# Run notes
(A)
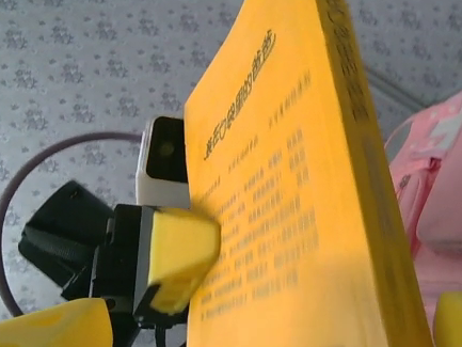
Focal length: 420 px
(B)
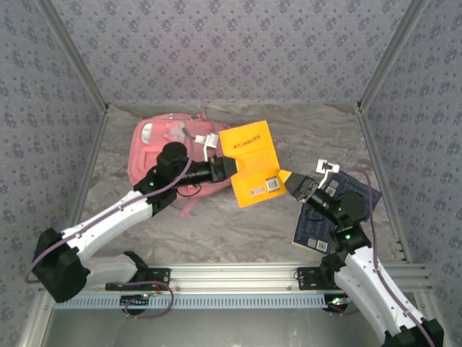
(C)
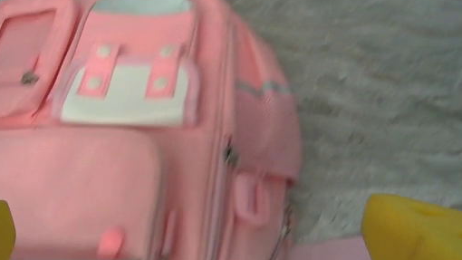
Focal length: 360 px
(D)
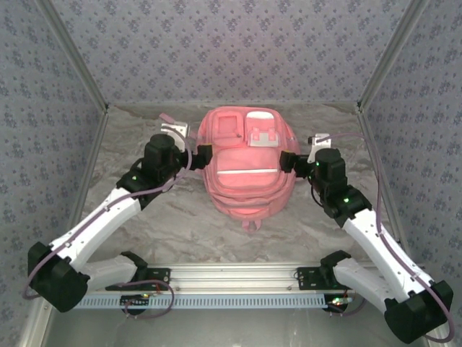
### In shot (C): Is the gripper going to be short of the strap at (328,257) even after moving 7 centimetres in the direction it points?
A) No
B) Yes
B

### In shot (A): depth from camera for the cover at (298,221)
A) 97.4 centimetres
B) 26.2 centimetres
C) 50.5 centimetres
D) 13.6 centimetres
D

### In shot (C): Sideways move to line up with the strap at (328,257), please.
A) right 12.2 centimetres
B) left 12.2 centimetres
A

